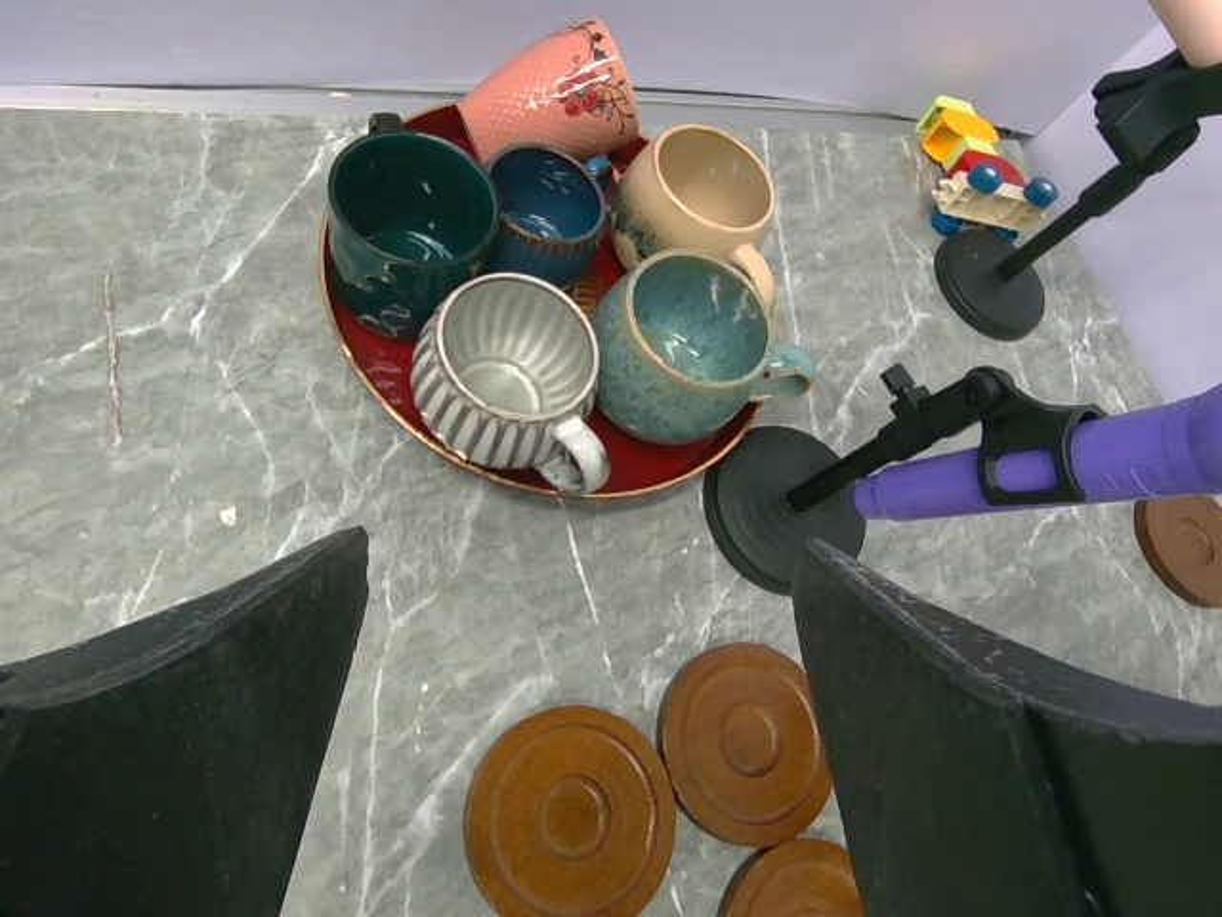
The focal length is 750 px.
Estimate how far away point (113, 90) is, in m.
0.462
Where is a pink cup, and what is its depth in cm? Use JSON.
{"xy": [562, 94], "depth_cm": 46.0}
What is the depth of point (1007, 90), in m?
0.736
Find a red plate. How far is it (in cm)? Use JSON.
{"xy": [642, 467], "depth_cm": 46.5}
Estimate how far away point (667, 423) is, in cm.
43.0
